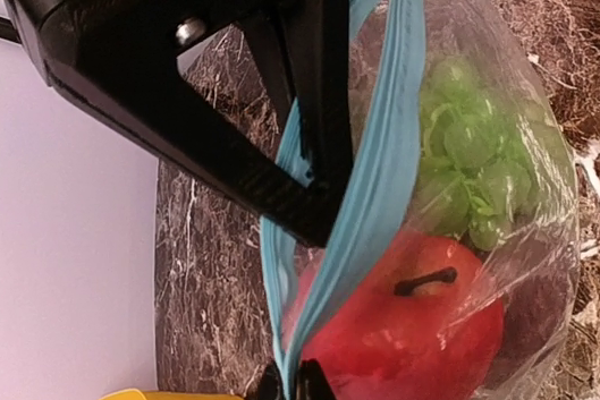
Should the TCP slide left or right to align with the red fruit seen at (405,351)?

Right.

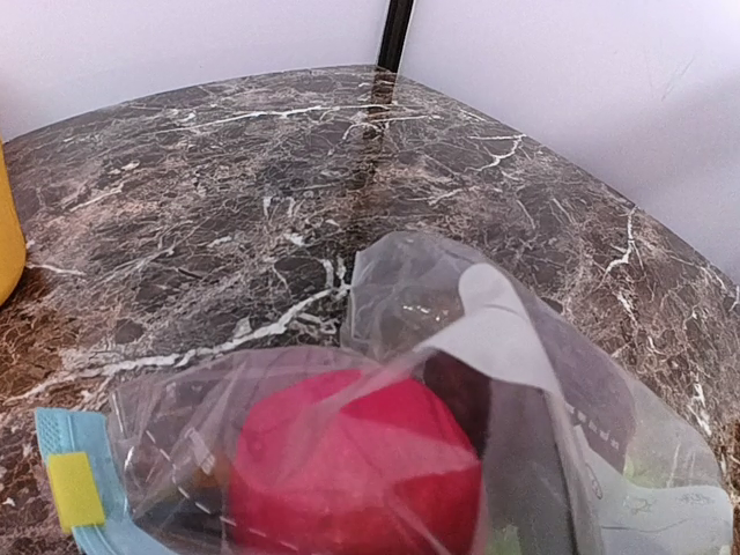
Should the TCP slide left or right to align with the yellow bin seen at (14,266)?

Left.

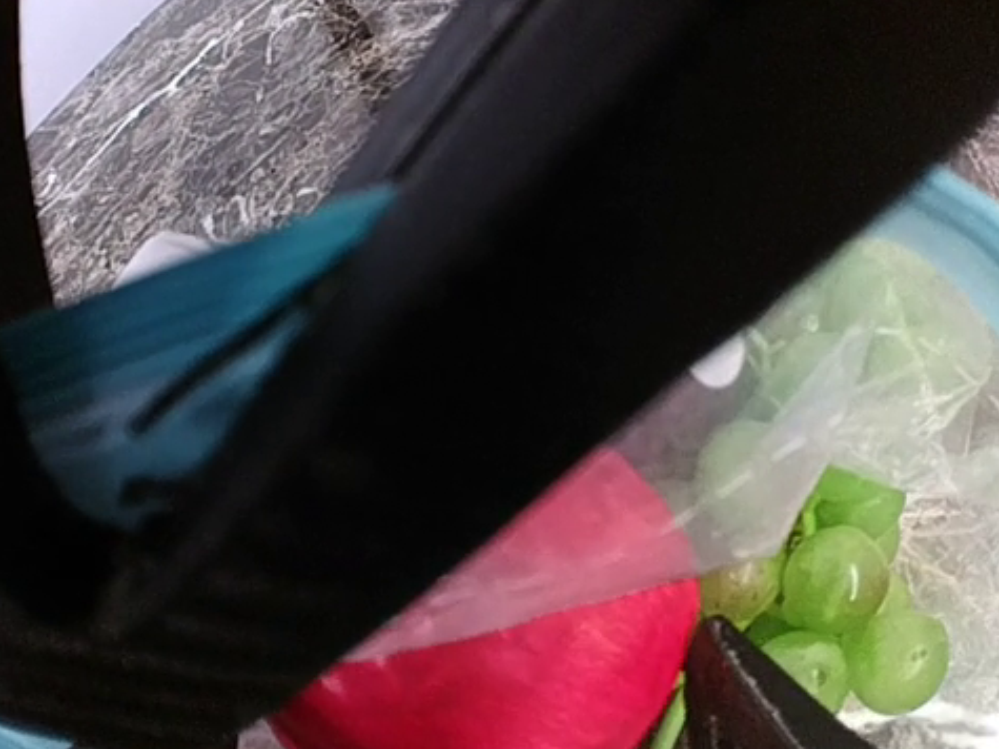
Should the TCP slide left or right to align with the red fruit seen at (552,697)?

Right.

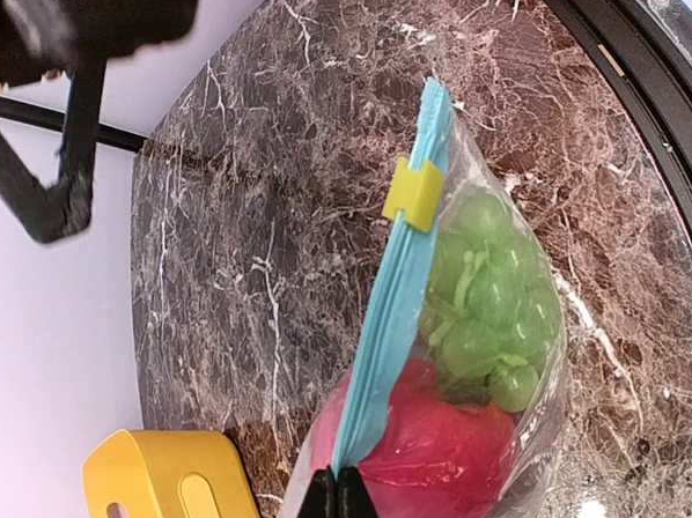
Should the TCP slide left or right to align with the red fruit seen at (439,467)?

Right.

